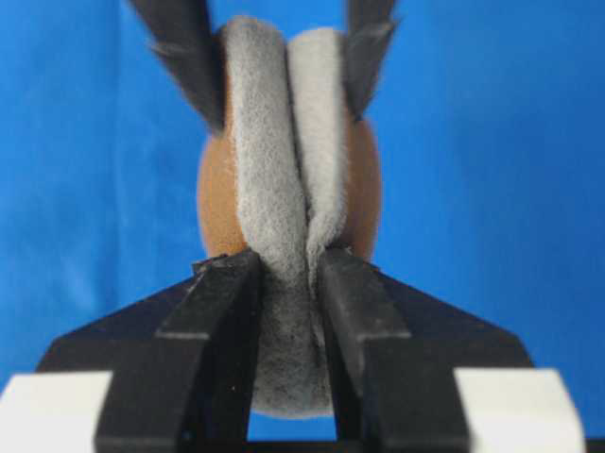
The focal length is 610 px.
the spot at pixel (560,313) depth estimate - 274 mm
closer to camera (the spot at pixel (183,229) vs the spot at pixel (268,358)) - the spot at pixel (268,358)
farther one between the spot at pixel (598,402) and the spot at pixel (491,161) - the spot at pixel (491,161)
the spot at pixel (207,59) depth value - 147 mm
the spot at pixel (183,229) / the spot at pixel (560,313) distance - 179 mm
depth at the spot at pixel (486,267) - 283 mm
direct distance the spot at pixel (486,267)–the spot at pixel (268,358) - 163 mm
